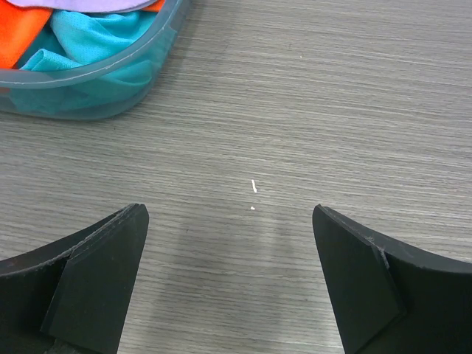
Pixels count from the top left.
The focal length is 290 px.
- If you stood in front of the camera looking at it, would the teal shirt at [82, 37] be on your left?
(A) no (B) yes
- A
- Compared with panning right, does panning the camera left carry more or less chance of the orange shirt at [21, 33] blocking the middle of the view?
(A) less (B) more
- B
